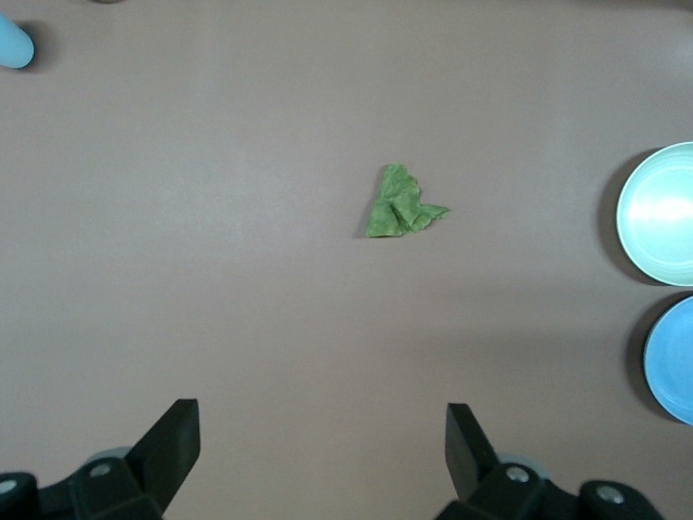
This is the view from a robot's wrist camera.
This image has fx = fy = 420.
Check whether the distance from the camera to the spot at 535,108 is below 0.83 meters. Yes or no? yes
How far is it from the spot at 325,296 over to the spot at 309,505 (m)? 0.326
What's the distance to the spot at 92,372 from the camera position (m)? 0.649
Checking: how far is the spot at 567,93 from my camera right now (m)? 0.594
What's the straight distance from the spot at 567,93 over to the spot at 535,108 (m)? 0.050
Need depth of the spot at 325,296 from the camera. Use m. 0.625
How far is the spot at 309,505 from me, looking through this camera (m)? 0.643
